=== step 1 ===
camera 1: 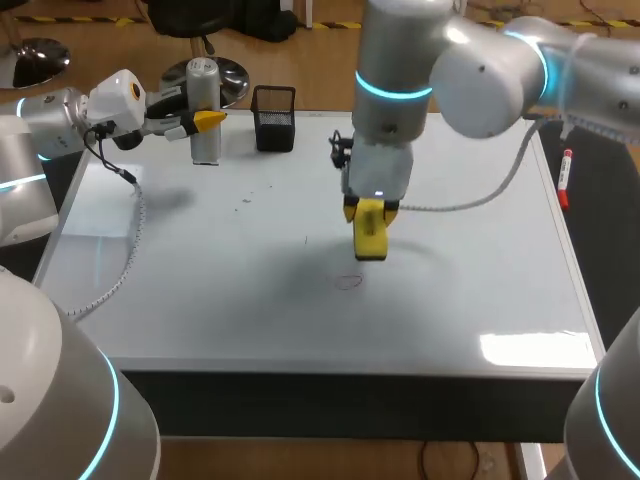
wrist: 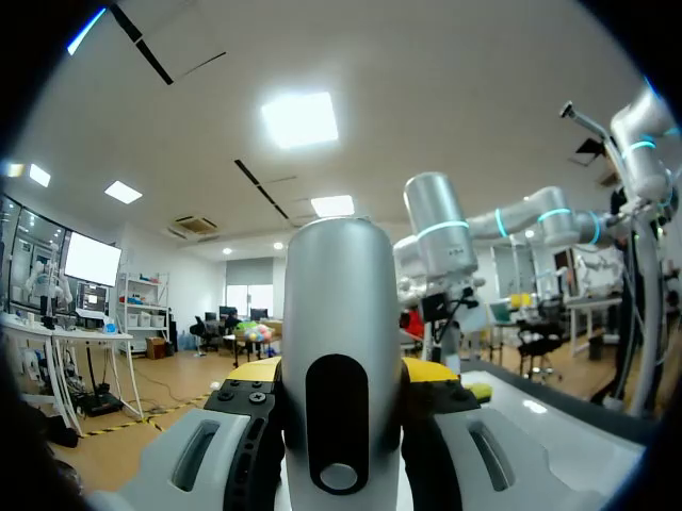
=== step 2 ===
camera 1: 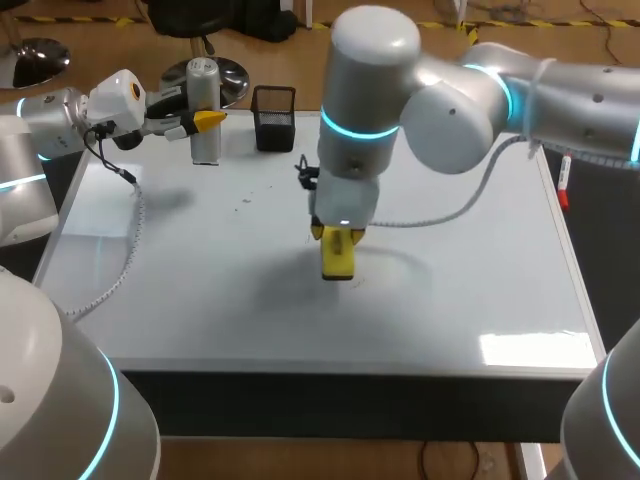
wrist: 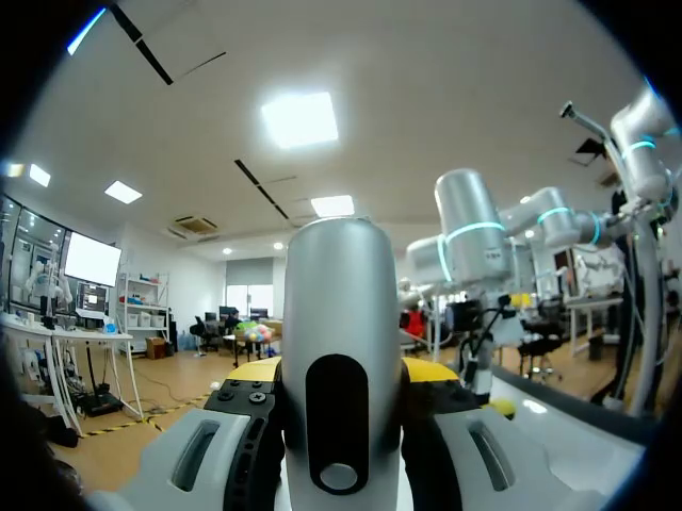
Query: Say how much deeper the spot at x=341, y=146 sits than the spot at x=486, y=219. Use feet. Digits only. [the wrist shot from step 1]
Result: 5.0
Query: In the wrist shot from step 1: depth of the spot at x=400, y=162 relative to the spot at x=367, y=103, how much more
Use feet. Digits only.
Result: 2.8
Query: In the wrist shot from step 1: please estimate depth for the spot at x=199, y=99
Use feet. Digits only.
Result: 4.0
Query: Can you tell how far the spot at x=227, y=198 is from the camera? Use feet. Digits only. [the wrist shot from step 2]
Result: 9.5
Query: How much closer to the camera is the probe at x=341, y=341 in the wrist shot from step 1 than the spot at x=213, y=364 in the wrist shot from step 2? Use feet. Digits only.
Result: 10.4
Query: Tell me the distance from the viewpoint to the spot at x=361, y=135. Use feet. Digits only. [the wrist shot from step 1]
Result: 6.6
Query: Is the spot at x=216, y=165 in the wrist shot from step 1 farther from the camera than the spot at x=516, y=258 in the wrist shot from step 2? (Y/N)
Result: N
